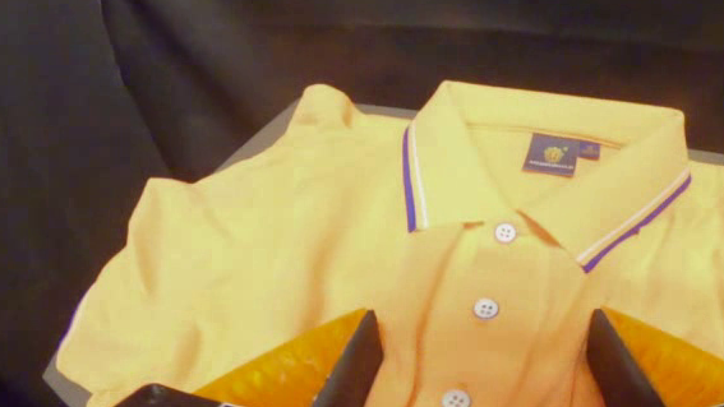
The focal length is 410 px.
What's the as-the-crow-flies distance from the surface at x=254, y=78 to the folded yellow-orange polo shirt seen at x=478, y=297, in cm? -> 70.1 centimetres
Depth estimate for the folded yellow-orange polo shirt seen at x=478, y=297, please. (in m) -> 0.149 metres
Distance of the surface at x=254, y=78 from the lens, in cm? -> 72.8 centimetres
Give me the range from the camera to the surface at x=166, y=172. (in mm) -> 945 millimetres
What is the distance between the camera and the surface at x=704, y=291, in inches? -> 5.0 inches
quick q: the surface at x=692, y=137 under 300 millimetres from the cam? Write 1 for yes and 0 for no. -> 0
